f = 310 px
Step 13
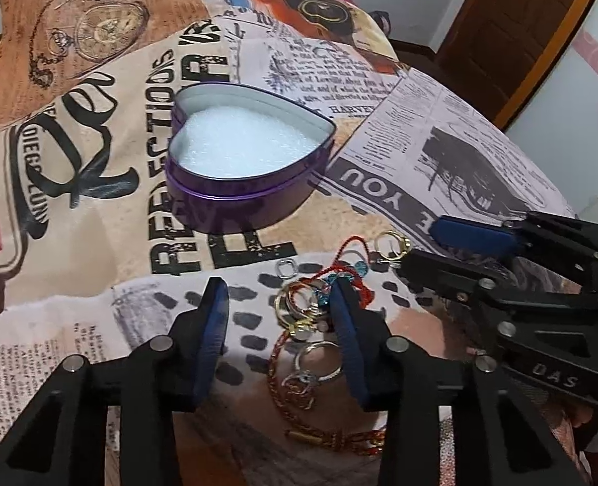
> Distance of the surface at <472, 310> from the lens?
114 millimeters
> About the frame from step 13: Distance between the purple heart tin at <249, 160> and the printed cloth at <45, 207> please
135 millimeters
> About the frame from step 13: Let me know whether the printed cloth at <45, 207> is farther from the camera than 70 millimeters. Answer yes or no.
Yes
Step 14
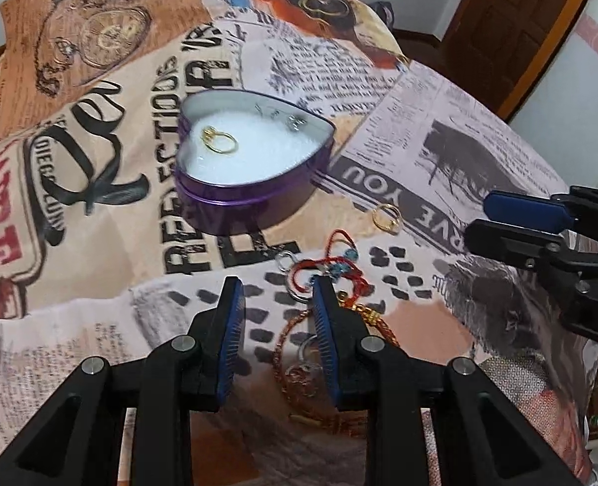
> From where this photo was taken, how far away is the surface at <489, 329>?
136 millimeters
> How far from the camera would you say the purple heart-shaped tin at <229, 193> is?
138 millimeters
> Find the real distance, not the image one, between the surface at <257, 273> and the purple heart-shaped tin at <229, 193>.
42 millimeters
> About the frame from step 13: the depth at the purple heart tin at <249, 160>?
154 millimeters
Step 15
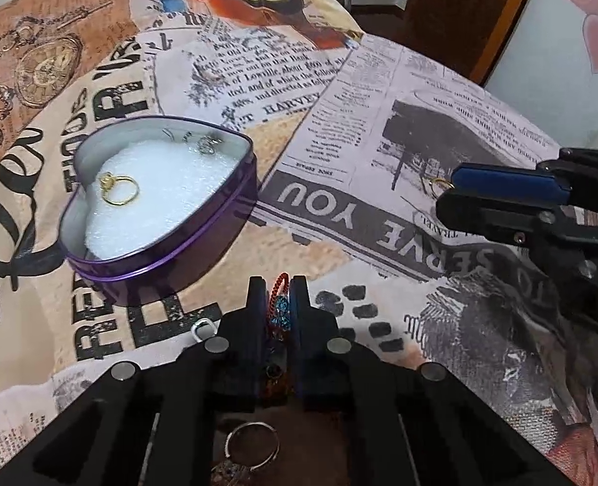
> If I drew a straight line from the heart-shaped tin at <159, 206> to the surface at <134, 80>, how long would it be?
131 millimeters
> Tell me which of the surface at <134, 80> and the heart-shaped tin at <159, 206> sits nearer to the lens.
The heart-shaped tin at <159, 206>
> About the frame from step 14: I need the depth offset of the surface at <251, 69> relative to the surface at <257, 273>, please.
87 millimeters
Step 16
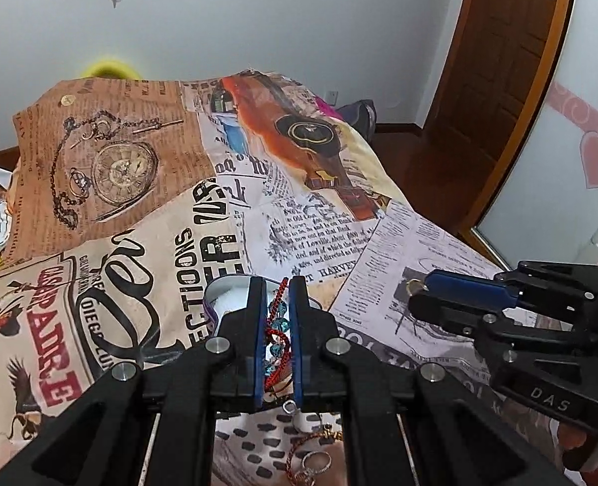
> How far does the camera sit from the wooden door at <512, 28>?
1131 millimeters
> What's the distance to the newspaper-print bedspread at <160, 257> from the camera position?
305 millimeters
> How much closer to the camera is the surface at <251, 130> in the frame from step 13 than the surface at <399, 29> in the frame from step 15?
1374 millimeters
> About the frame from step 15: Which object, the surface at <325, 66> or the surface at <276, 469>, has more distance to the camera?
The surface at <325, 66>
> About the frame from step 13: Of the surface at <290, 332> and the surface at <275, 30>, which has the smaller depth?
The surface at <290, 332>
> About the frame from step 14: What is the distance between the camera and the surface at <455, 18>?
1442 millimeters
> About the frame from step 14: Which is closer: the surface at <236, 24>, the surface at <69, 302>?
The surface at <69, 302>
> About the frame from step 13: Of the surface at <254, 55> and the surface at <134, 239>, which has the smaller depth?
The surface at <134, 239>
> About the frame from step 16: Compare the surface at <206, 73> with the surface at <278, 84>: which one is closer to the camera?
The surface at <278, 84>
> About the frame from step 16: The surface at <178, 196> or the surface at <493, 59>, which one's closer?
The surface at <178, 196>
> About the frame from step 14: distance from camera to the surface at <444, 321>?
145 millimeters
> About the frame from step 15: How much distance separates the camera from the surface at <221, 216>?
129 millimeters
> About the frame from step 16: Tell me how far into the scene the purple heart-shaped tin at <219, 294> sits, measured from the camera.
258 millimeters
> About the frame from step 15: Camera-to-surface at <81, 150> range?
130 millimeters
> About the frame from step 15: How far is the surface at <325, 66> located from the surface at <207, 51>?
103 millimeters
